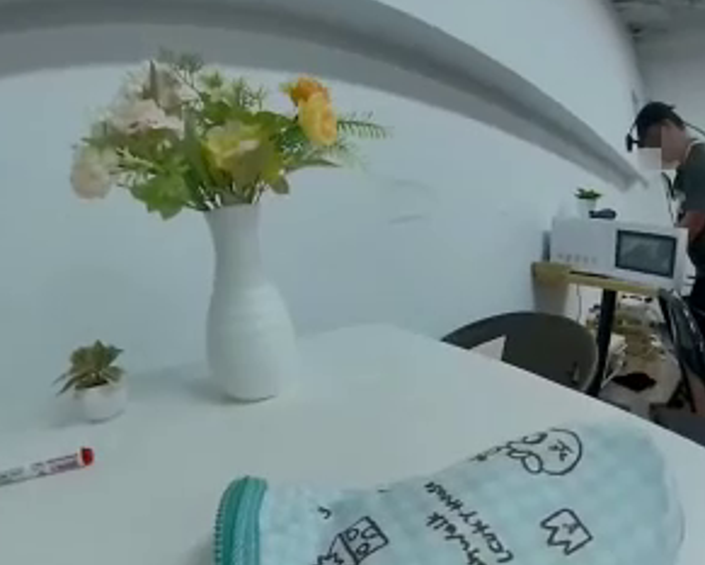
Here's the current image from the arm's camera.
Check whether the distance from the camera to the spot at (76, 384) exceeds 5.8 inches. yes
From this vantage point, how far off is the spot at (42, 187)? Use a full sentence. From the lens, the spot at (42, 187) is about 20.3 inches away.
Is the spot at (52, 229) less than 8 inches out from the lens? no
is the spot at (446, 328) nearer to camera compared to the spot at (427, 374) no
